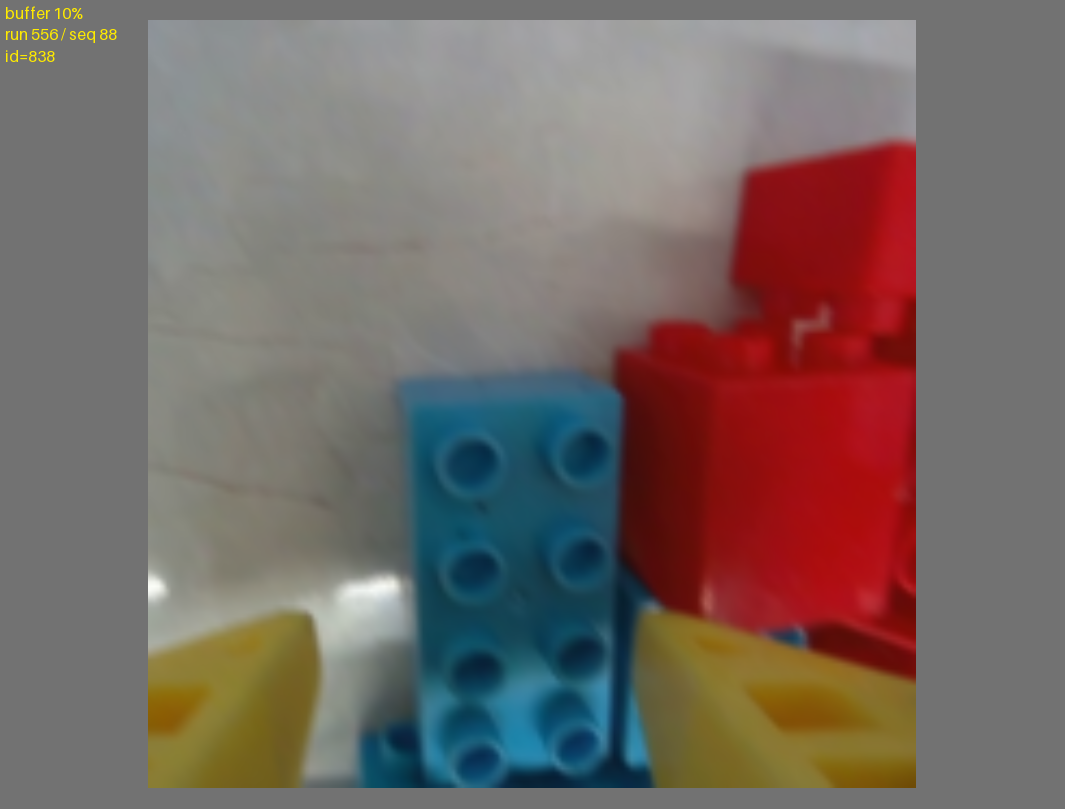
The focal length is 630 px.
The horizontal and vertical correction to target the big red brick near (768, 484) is 4.0 cm right and 2.5 cm up.
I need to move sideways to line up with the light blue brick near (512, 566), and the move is 0.5 cm right.
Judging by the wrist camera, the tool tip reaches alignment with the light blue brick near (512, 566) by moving up.
